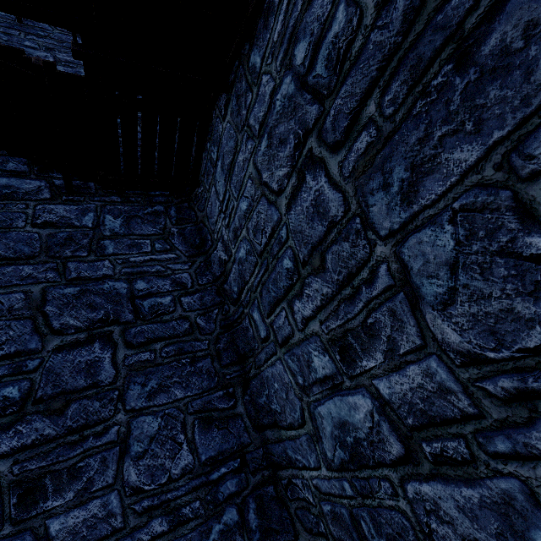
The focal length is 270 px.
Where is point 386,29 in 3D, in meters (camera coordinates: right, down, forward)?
(0.72, -1.49, 1.67)

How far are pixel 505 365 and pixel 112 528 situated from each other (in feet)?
12.7

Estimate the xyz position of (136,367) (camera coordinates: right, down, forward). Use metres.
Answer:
(-1.85, 1.34, 3.73)

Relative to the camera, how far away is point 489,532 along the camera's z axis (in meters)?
1.46

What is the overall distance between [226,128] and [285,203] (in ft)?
6.39

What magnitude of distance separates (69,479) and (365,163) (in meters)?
4.24

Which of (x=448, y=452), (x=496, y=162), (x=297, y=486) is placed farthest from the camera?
(x=297, y=486)

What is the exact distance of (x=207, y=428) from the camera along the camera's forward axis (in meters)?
3.62

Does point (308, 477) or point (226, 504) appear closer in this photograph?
point (308, 477)

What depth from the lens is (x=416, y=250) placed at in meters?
1.66

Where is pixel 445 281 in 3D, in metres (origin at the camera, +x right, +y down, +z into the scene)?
(0.99, 0.06, 1.52)

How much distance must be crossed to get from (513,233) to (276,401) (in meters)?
3.09

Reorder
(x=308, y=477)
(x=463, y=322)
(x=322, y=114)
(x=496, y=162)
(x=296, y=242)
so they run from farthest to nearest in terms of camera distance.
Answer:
(x=308, y=477) > (x=296, y=242) > (x=322, y=114) > (x=463, y=322) > (x=496, y=162)

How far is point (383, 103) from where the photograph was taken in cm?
175

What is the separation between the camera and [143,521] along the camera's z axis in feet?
9.56

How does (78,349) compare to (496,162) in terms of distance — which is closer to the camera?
(496,162)

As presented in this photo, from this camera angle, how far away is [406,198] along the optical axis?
5.50 ft

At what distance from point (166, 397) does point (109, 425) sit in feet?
2.25

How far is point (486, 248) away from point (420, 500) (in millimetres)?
1712

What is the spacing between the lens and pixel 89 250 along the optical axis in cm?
446

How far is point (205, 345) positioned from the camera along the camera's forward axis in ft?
13.9

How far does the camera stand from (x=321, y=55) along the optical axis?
217cm
